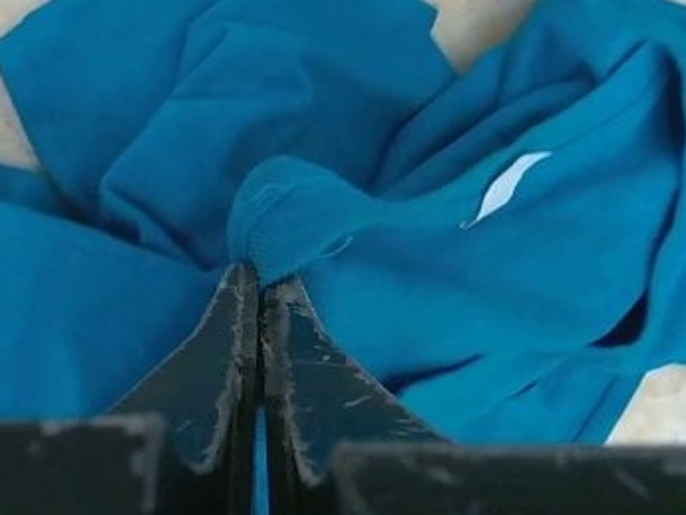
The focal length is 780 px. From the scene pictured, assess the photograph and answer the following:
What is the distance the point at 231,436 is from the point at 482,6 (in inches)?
10.48

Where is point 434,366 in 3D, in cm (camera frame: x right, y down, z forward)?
(2.7, 3.3, 24.5)

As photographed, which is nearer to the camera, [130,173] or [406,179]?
[130,173]

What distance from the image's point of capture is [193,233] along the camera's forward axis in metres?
0.228

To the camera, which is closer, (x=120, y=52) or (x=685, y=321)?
(x=120, y=52)

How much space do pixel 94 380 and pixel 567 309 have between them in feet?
0.478

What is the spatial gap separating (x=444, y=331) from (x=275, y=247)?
0.325ft

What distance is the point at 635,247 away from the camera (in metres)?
0.265

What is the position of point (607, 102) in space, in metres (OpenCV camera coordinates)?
(0.085, -0.051, 0.259)

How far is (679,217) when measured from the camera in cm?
27.6

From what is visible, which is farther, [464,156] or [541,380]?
[541,380]

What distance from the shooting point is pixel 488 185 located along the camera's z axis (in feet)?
0.781

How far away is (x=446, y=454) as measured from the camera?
0.035m

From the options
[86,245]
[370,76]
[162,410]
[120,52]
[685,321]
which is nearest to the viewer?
[162,410]

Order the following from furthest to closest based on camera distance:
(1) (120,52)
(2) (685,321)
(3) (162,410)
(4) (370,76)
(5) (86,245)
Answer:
(2) (685,321)
(4) (370,76)
(1) (120,52)
(5) (86,245)
(3) (162,410)

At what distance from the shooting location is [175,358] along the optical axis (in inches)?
3.91

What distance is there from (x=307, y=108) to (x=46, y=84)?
8.2 centimetres

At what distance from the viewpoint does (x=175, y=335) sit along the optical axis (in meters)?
0.216

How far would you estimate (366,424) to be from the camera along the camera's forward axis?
8.1 cm

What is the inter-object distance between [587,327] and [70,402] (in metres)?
0.160

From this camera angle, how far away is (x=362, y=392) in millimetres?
91

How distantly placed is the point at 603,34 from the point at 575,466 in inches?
10.00

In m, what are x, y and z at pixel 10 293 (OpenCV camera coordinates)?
(-0.095, 0.010, 0.214)
